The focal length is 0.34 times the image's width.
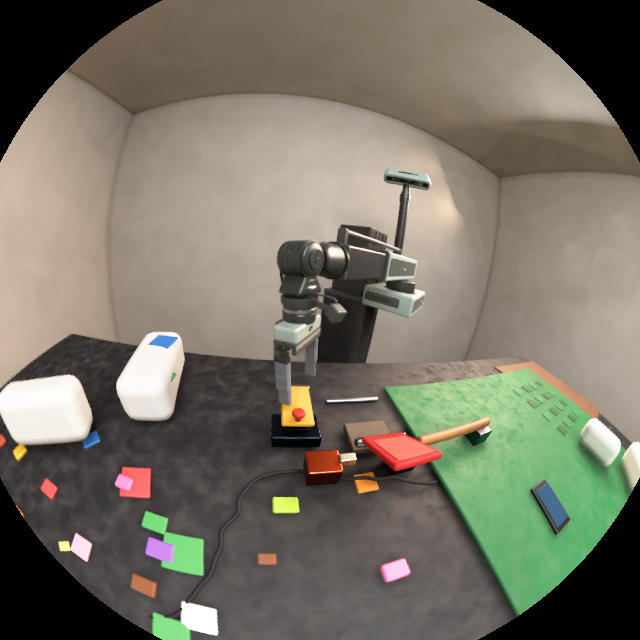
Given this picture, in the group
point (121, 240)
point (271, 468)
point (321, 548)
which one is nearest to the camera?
point (321, 548)

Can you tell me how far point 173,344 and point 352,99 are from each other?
7.236 feet

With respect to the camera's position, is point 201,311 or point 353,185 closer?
point 353,185

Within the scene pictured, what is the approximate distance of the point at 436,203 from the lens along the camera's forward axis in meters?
1.69

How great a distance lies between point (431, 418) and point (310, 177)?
177.9 centimetres

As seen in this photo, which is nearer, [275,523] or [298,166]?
[275,523]

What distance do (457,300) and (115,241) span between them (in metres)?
3.69

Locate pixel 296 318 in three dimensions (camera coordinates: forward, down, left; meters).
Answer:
(0.370, -0.003, 0.041)

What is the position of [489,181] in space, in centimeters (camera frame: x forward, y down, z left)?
(163.6, -168.0, -205.6)

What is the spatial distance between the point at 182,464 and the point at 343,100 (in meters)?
2.44

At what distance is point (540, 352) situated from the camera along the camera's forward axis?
4.287 feet

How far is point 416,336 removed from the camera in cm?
215.8

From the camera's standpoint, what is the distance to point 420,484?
0.29 meters

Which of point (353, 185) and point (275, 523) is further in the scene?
point (353, 185)

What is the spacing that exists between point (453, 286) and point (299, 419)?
231.1 centimetres

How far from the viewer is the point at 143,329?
5.466 feet

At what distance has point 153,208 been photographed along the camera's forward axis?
1317 millimetres

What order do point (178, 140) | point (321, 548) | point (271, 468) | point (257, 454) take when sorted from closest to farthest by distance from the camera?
point (321, 548), point (271, 468), point (257, 454), point (178, 140)

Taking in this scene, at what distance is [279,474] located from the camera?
1.031 feet

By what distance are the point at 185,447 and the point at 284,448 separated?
20.4 centimetres

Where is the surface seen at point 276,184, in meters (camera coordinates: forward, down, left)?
(1.464, -1.087, 0.349)

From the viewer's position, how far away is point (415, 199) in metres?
1.65

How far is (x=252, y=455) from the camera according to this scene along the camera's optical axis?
1.127 feet
